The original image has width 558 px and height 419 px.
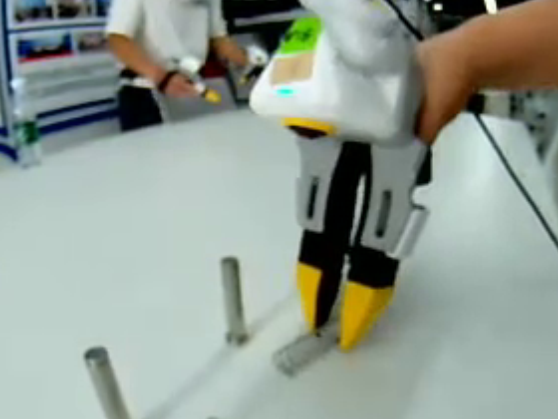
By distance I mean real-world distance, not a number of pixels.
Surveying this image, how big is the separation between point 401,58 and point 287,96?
0.058 meters

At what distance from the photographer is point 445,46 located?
23.2cm

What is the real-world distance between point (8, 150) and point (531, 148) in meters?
2.285

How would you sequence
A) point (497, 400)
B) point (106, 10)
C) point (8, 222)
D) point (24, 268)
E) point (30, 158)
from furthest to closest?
point (106, 10) > point (30, 158) > point (8, 222) > point (24, 268) > point (497, 400)

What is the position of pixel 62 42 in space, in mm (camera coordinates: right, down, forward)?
(-1210, -989, 2070)

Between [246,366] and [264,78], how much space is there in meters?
0.164

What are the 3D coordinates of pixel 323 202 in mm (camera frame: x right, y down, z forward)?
(27, -4, 254)

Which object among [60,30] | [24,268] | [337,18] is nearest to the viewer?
[337,18]

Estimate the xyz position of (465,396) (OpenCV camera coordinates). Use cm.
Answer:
(10.8, 10.2, 20.6)

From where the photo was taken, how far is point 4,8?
170.4cm

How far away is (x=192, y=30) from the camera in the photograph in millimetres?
1395

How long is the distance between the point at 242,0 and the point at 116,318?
2.500 m

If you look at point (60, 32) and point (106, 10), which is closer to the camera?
point (60, 32)

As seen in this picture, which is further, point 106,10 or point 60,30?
point 106,10

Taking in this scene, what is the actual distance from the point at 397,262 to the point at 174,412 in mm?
151

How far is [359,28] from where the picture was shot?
0.543 feet

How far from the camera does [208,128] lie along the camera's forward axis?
47.31 inches

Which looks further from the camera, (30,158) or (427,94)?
(30,158)

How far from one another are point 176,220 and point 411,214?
328mm

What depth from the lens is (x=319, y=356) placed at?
0.817 ft

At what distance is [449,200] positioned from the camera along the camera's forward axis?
0.522m

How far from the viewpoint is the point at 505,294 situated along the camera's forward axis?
30.5 centimetres

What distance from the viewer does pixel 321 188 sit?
0.837 ft
